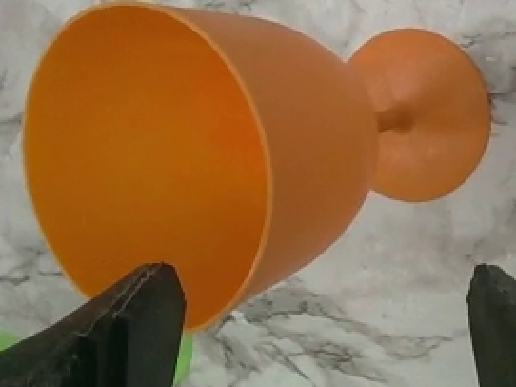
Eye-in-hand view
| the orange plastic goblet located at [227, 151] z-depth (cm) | 24.2 |
